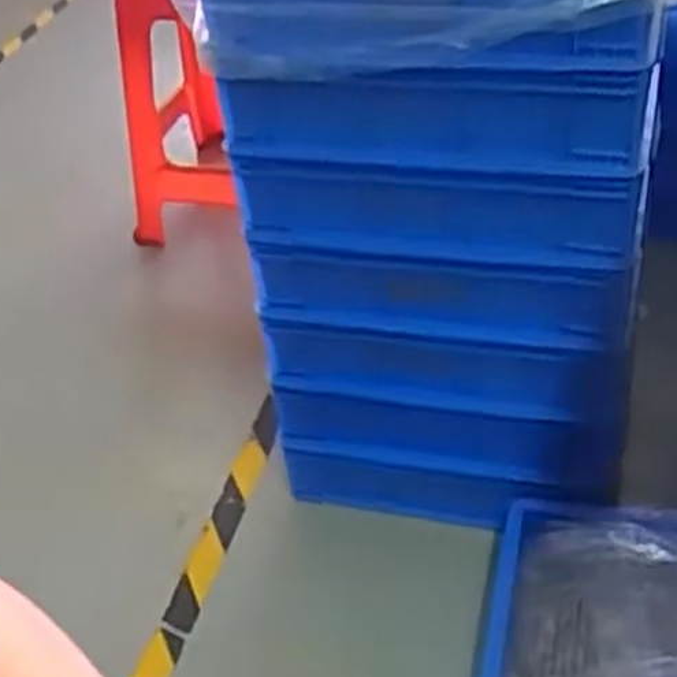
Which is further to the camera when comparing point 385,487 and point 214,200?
point 214,200

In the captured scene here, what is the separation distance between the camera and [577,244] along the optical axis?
99.0 cm

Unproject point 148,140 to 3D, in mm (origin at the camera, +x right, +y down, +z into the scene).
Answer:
(-314, -328, 1774)

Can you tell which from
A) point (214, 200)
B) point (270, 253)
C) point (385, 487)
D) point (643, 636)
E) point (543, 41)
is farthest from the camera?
point (214, 200)

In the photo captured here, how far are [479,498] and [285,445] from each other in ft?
0.792

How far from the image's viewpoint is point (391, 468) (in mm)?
1243

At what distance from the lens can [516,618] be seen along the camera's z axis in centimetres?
107.9

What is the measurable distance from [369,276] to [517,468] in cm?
27.3

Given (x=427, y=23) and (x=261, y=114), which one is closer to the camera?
(x=427, y=23)

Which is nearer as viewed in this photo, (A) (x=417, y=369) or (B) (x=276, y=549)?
(A) (x=417, y=369)

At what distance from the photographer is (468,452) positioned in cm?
118.9

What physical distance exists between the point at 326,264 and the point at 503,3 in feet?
1.171

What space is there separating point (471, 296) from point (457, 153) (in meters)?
0.154

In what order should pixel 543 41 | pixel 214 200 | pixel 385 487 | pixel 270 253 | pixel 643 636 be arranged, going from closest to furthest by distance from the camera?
1. pixel 543 41
2. pixel 643 636
3. pixel 270 253
4. pixel 385 487
5. pixel 214 200

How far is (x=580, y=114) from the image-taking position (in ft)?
2.983

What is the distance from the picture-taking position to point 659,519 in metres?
1.107

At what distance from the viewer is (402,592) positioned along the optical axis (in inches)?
47.00

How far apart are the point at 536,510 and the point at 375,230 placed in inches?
14.19

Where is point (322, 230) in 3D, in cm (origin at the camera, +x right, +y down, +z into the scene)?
(-1.6, -10.9, 108.2)

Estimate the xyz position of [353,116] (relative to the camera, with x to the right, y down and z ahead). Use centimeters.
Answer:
(1.4, -20.5, 99.5)

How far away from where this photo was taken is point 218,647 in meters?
1.208

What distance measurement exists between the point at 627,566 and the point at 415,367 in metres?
0.296

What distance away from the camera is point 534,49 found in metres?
0.857
